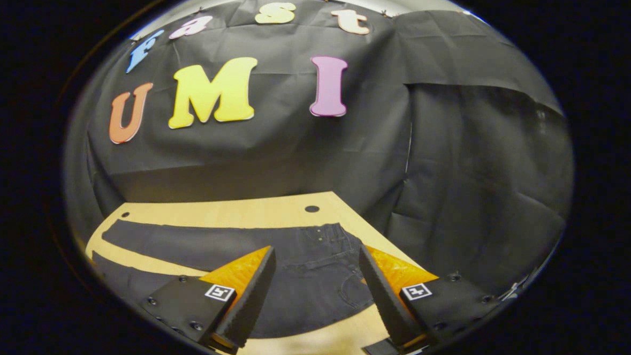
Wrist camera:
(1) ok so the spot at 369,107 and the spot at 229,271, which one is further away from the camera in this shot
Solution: The spot at 369,107
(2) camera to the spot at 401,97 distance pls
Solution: 70.4 centimeters
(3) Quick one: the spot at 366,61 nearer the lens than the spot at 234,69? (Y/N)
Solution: N
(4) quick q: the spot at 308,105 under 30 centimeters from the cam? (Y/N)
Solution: N
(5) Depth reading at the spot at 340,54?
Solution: 56.7 centimeters
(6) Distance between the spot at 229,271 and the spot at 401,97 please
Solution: 95.0 centimeters
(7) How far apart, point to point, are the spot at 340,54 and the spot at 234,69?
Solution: 45.4 centimeters
